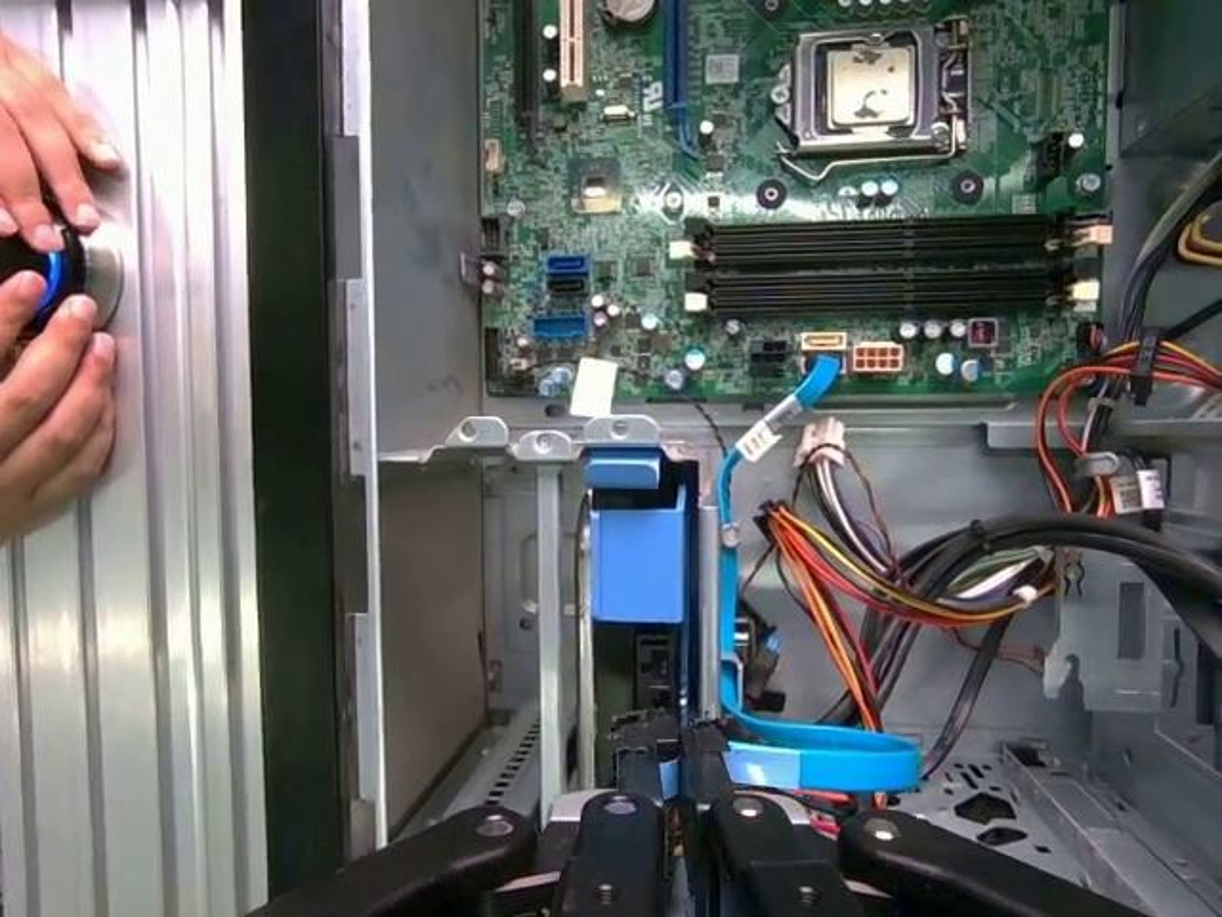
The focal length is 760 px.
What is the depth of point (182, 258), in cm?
36.5
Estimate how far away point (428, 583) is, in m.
0.27
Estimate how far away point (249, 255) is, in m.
0.17
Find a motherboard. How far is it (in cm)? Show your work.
Pixel: (739, 190)
Edges: (482, 200), (1106, 200)
Size in the image = 1106 − 482 = 624 px
True size ≈ 24.9 cm
Distance from the camera = focal length × true size ÷ size in the image = 760 × 24.9 ÷ 624 = 30.3 cm
